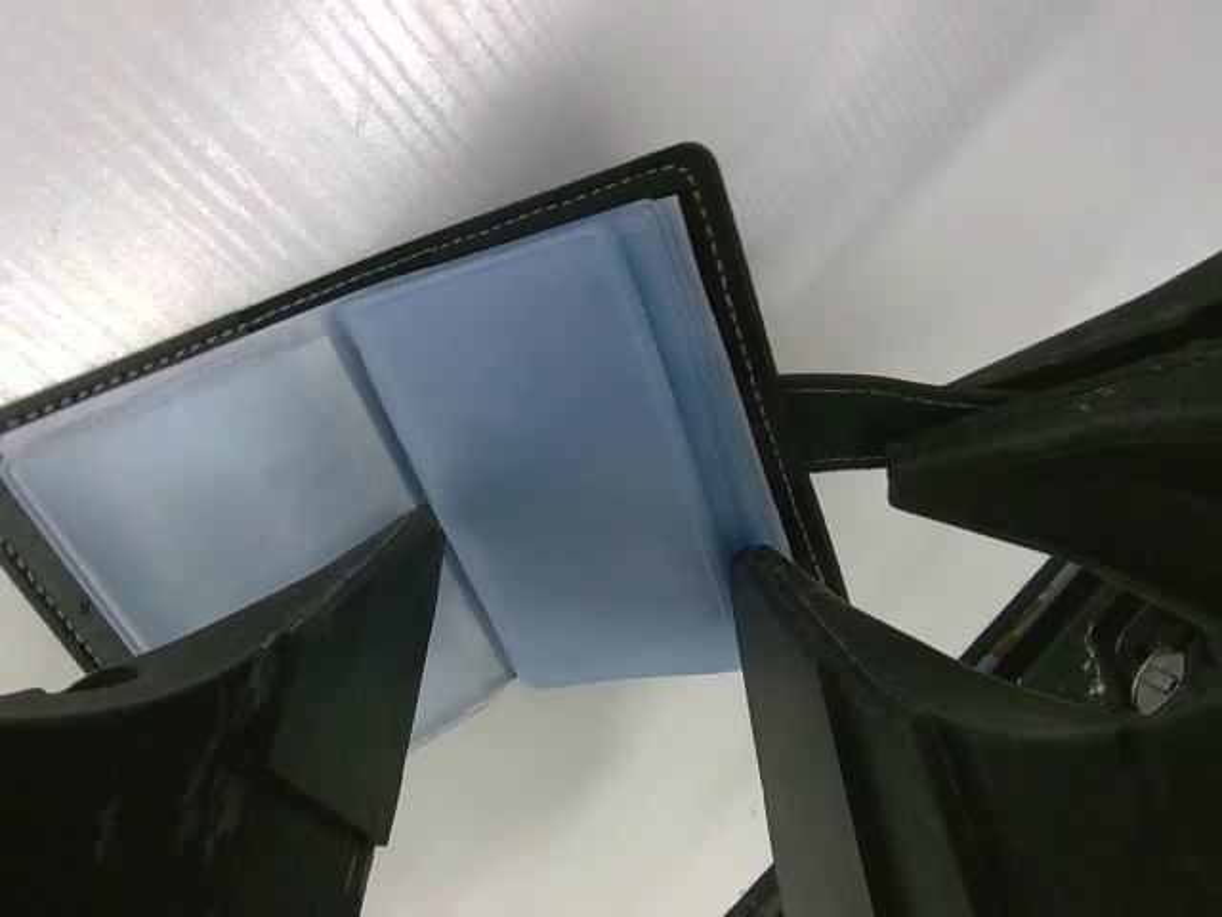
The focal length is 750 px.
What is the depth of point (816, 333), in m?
0.195
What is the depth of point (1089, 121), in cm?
21.2
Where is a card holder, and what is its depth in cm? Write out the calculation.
Position in the image: (548, 371)
Edges: (63, 638), (773, 382)
Apparent size = √((773 - 63)² + (638 - 382)²) = 755 px
True size ≈ 14.0 cm
Distance from the camera = focal length × true size / apparent size = 750 × 14.0 / 755 = 13.9 cm
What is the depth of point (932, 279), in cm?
20.5
